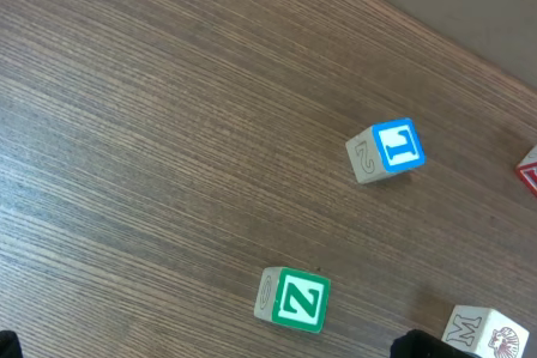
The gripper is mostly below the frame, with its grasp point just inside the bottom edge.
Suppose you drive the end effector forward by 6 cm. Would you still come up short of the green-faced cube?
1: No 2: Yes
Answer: 2
